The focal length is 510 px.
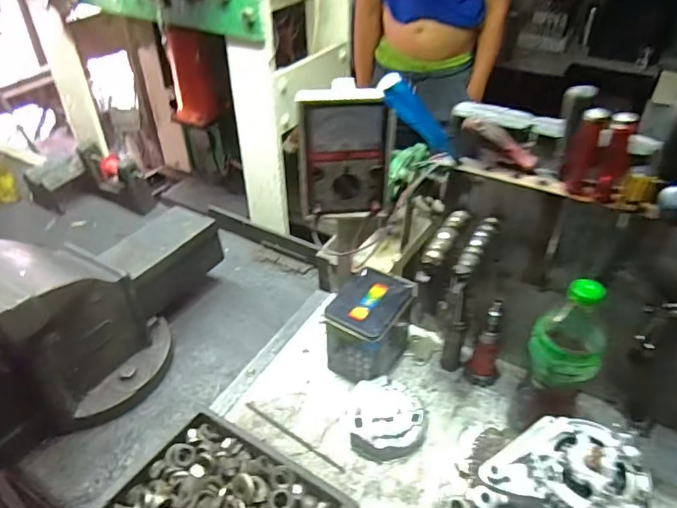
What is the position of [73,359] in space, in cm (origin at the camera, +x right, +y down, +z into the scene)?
(-38.2, 15.1, 72.6)

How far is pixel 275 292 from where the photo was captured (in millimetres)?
1020

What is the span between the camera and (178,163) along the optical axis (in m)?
1.778

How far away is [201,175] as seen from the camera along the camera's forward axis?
160.3 cm

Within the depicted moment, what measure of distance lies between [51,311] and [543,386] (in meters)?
0.633

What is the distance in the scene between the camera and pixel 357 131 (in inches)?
25.62

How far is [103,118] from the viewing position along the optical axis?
8.514 feet

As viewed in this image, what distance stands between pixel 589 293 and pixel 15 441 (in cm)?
77.6

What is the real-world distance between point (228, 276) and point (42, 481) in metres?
0.468

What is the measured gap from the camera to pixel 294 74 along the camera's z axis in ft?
3.358

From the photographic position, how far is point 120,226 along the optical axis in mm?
1203

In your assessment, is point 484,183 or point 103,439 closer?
point 484,183

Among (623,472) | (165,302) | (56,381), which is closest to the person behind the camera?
(623,472)

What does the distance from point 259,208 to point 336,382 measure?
1.793 ft

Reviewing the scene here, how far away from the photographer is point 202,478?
587 mm

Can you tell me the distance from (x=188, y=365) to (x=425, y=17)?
132.3 centimetres

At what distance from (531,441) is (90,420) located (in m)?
0.629

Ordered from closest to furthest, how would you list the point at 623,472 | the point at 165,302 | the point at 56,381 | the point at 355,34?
the point at 623,472 → the point at 56,381 → the point at 165,302 → the point at 355,34

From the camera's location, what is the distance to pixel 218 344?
91.1 centimetres

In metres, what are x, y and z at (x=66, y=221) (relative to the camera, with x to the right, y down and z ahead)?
(-0.658, -0.078, 1.216)

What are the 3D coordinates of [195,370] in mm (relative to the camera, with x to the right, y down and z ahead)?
(-242, 198, 853)

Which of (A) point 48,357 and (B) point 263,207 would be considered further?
(B) point 263,207

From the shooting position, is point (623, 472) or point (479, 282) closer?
point (623, 472)
